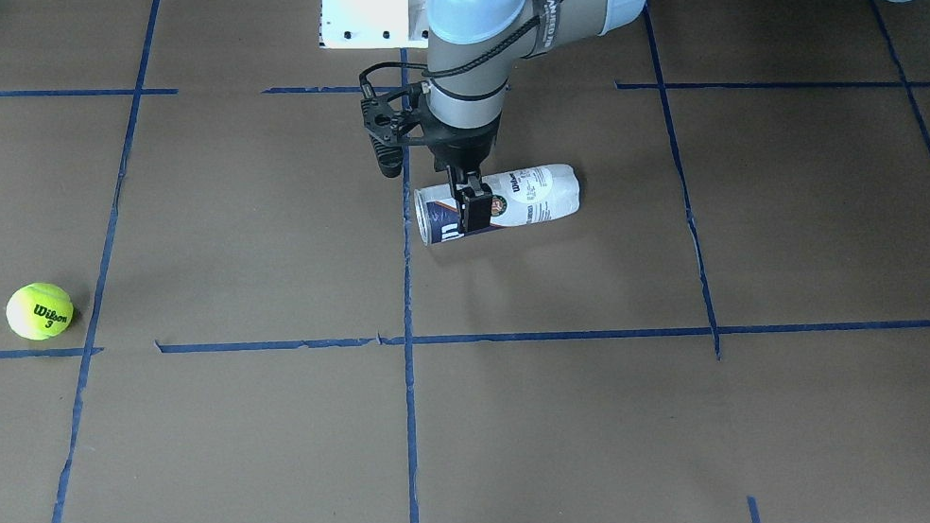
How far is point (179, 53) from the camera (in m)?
1.004
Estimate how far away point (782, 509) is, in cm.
77.0
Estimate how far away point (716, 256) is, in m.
0.906
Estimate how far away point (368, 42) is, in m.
1.022
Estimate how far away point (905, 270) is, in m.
0.907
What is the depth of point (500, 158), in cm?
95.7
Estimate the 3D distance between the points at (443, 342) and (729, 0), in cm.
77.4
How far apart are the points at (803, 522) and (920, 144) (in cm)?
61.9
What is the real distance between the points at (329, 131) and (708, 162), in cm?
56.2
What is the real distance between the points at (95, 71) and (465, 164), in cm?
65.6
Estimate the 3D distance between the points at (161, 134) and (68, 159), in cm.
12.9
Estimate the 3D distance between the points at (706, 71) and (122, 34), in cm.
91.7
